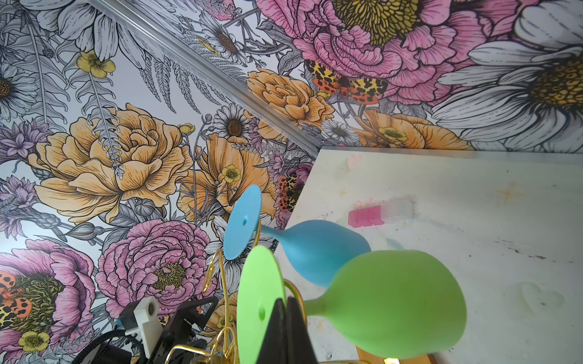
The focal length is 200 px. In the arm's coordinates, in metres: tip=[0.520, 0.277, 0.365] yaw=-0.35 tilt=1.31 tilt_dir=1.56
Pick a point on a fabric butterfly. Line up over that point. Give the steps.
Fabric butterfly: at (365, 89)
Where the gripper would land: (499, 347)
Gap right in the image: about 0.029 m, after correcting for the viewing angle (in raw pixels, the point is left of the landing spot)
Gap up in the image: about 0.359 m
Image right, in the arm's axes = (cos(yaw), sin(yaw)) = (cos(-0.35), sin(-0.35)) = (0.939, -0.343)
Image up, in the arm's axes = (-sin(yaw), cos(yaw)) = (0.343, 0.939)
Move = gap right * image right + gap up * image up = 0.029 * (0.939, -0.343) + 0.359 * (0.343, 0.939) = (0.150, 0.327) m
Goal = tip + move = (0.520, 0.277) + (0.150, 0.327) = (0.670, 0.604) m
Length of the move = sqrt(0.150^2 + 0.327^2) = 0.360 m
Lined up before the move (within 0.02 m)? 0.360 >= 0.02, so no
